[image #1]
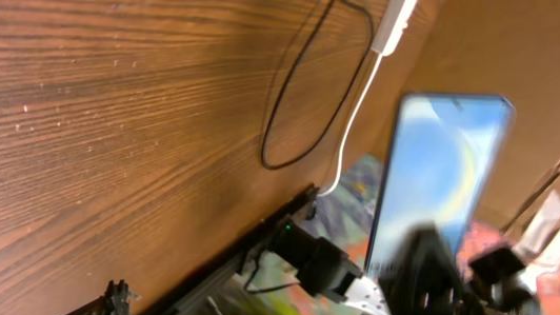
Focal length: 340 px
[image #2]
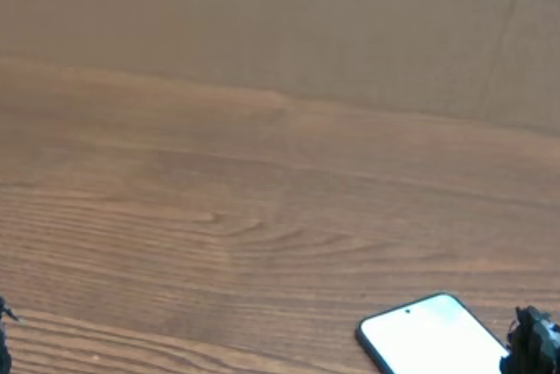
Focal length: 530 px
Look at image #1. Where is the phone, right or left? Right.
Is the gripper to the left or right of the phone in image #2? Left.
